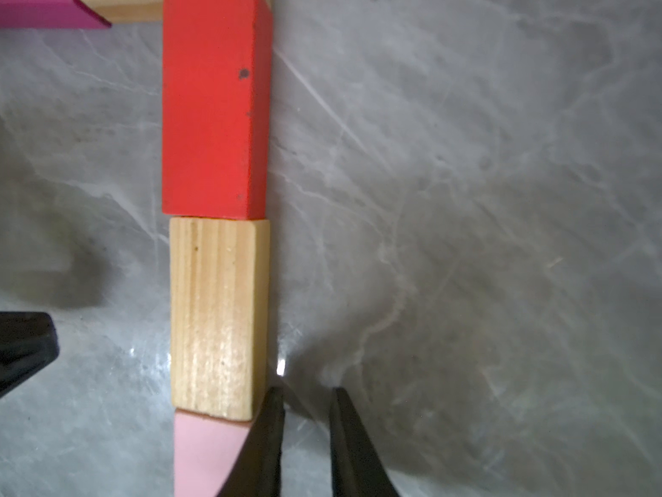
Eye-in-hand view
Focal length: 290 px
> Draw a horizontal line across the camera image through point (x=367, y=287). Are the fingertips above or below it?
below
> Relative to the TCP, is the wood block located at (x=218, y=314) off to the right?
no
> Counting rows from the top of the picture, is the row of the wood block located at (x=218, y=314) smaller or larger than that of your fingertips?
smaller
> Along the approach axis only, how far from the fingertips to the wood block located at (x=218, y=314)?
8 millimeters
